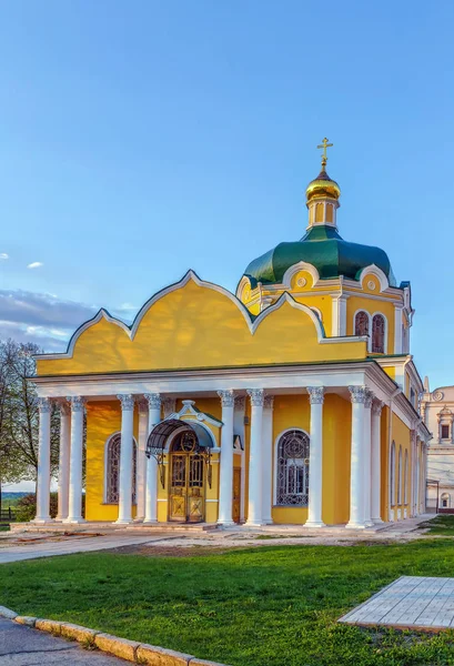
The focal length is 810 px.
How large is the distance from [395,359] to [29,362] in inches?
666

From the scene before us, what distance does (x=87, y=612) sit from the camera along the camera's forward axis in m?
8.34

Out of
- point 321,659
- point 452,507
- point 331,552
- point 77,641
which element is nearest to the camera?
point 321,659

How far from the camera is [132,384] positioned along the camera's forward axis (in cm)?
2478

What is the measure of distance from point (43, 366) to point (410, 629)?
818 inches

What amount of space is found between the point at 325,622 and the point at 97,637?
2.05 m

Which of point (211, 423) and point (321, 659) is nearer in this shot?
point (321, 659)

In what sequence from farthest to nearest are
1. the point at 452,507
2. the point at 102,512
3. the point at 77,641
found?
the point at 452,507
the point at 102,512
the point at 77,641

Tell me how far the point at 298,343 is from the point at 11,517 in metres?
19.2

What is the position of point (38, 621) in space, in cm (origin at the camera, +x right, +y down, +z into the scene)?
(-183, 279, 781)

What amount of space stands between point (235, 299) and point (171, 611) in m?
16.6

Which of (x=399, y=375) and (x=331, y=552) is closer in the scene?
(x=331, y=552)

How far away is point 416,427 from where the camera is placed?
116ft

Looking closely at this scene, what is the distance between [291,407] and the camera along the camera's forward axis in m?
24.7

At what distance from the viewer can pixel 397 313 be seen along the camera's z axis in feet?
98.3

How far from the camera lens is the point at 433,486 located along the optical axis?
6112 centimetres

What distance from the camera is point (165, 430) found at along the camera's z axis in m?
24.1

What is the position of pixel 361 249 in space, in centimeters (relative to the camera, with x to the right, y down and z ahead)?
(504, -315, 3025)

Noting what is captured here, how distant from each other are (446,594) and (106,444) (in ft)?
63.8

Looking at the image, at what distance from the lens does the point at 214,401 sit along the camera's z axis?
84.3 feet

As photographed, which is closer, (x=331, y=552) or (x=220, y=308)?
(x=331, y=552)

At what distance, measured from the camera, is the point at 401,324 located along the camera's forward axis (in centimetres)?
3000

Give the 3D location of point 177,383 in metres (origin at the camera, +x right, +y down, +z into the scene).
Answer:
(-1.50, 1.52, 24.23)
